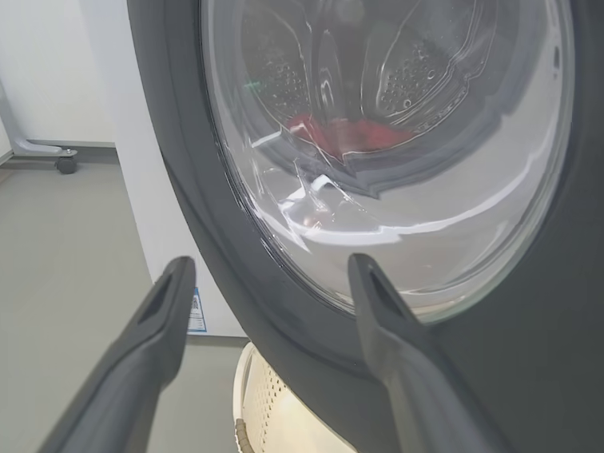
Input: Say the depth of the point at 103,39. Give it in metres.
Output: 0.338 metres.
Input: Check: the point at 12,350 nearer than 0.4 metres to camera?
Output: No.
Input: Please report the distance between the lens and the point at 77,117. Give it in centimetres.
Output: 94.9 centimetres.
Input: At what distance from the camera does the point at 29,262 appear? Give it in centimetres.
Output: 75.9 centimetres.
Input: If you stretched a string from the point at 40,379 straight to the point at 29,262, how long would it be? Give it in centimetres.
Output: 30.6 centimetres.
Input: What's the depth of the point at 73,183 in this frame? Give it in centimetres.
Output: 98.9 centimetres.
